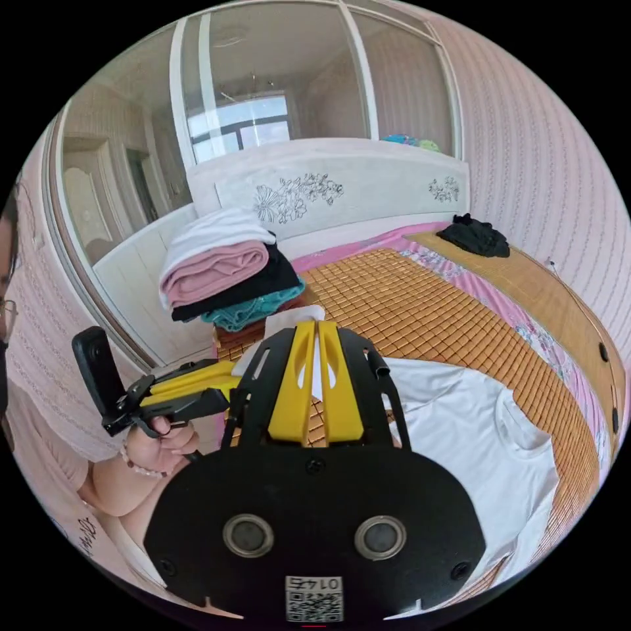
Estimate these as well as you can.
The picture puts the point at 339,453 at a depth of 48 mm.
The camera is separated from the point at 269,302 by 484 mm.
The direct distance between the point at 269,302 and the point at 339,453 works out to 466 mm.
